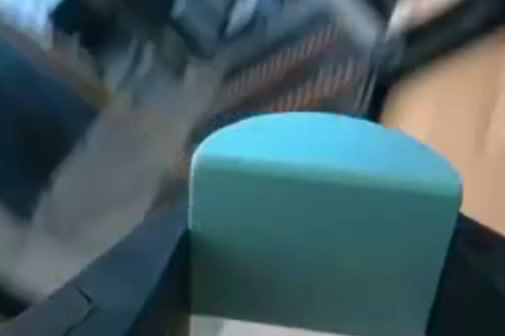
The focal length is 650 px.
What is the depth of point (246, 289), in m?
0.097
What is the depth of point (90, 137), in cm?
432.3
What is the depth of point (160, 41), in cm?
435.2
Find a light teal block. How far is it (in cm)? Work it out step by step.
Position in the image: (326, 197)
Edges: (190, 203), (449, 240)
Size in the image = √((449 - 190)² + (240 - 203)²) = 262 px
Physical size ≈ 3.7 cm
Distance from the camera = focal length · physical size / size in the image = 650 · 3.7 / 262 = 9.2 cm
